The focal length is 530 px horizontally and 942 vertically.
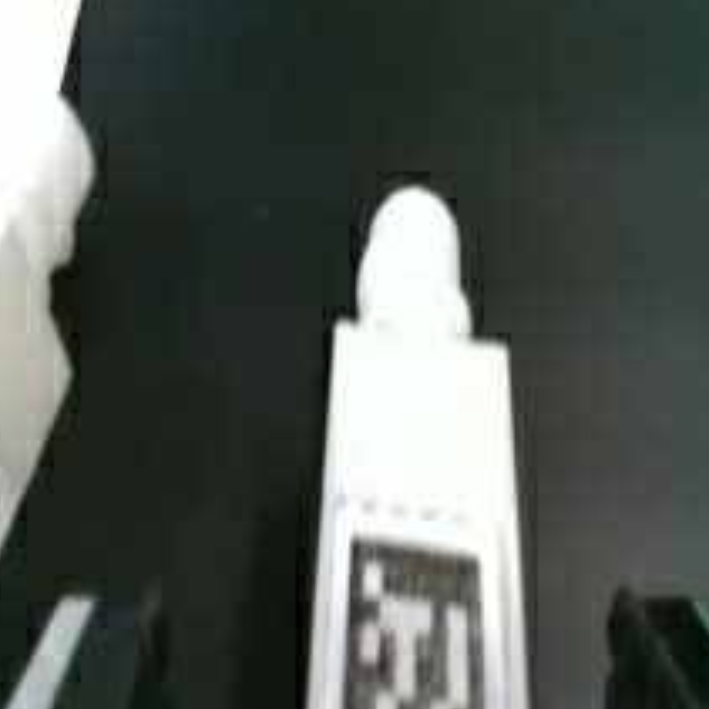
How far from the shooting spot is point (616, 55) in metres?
0.168

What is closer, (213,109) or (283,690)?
(283,690)

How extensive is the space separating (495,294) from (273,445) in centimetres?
6.0

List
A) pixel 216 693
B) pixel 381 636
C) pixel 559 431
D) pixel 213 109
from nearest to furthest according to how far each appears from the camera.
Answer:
pixel 381 636 < pixel 216 693 < pixel 559 431 < pixel 213 109

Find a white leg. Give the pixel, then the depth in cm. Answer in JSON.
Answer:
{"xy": [418, 488], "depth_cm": 8.1}

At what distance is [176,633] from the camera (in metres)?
0.104

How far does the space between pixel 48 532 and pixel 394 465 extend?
0.247 ft

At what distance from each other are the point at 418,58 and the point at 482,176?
0.107 feet

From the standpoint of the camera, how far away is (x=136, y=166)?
14.6 cm

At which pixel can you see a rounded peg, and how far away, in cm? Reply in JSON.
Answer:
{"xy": [414, 260], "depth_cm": 10.5}

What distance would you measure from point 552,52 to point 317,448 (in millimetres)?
108

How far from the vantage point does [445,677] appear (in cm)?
7.2

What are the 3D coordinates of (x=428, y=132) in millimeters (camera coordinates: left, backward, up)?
(-21, -154, 36)

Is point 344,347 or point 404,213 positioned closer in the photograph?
point 344,347

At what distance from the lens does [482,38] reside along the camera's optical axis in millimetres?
169

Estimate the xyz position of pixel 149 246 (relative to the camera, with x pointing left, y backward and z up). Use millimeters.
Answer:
(53, -137, 16)

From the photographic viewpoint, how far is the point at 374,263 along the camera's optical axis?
4.27 inches

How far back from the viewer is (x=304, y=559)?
10.9 cm

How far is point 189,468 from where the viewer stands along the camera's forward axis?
0.380 feet
